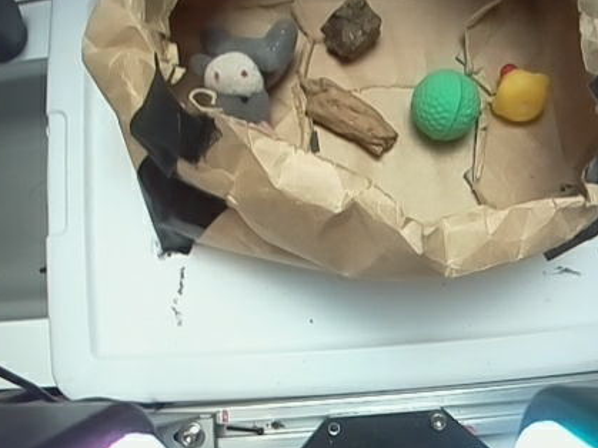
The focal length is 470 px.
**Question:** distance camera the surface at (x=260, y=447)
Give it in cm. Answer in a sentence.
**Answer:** From where the picture was taken, the surface at (x=260, y=447) is about 28.0 cm away.

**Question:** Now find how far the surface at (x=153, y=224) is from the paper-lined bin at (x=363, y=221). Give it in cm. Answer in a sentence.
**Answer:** The 3D distance between the paper-lined bin at (x=363, y=221) and the surface at (x=153, y=224) comes to 16.2 cm.

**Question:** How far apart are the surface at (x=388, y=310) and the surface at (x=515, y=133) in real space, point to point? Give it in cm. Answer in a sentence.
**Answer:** Going straight from the surface at (x=388, y=310) to the surface at (x=515, y=133) covers 13.6 cm.

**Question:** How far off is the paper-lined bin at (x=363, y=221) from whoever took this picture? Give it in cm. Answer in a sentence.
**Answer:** The paper-lined bin at (x=363, y=221) lies at roughly 20.4 cm from the camera.

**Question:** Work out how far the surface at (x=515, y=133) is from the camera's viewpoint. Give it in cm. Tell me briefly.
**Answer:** The scene depth at the surface at (x=515, y=133) is 28.9 cm.

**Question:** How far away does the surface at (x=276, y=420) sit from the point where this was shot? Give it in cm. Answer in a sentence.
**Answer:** As far as I can tell, the surface at (x=276, y=420) is 28.3 cm from the camera.

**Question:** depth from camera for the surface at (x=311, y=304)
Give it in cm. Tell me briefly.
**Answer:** The surface at (x=311, y=304) sits 29.3 cm from the camera.

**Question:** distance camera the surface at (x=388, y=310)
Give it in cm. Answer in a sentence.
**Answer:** The picture puts the surface at (x=388, y=310) at a depth of 28.8 cm.

